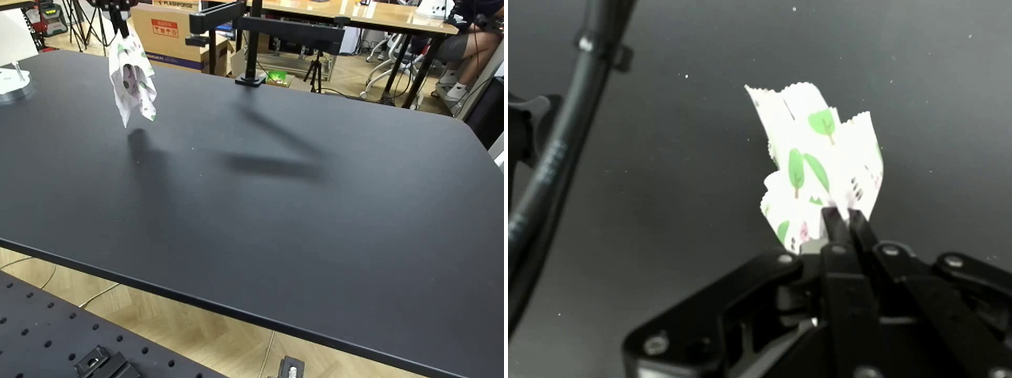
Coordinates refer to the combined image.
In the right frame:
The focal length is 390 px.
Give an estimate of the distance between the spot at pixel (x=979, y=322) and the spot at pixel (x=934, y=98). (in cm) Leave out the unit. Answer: 28.1
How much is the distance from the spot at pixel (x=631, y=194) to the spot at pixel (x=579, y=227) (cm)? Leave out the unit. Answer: 6.7
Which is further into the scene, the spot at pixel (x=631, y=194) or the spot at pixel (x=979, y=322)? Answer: spot at pixel (x=631, y=194)
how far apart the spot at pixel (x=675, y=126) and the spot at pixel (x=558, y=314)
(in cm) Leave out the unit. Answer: 24.7
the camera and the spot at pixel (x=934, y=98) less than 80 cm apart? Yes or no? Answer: yes
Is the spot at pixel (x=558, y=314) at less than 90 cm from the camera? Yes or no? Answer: yes
